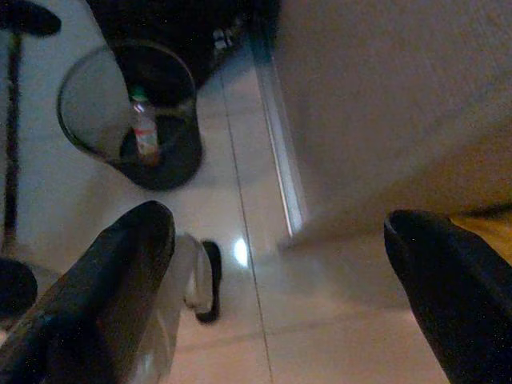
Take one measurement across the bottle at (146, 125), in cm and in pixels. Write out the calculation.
True size ~ 4.8 cm
Opposite edges: (133, 127), (155, 125)
Apparent size = sqrt((155 - 133)**2 + (127 - 125)**2) = 22 px
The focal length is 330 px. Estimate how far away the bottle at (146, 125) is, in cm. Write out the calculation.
Distance = focal length * true size / apparent size = 330 * 4.8 / 22 = 72.0 cm
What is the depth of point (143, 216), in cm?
8.9
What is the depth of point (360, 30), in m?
0.389
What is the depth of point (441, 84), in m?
0.273
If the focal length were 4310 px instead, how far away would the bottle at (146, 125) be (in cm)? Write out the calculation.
Distance = focal length * true size / apparent size = 4310 * 4.8 / 22 = 940.4 cm
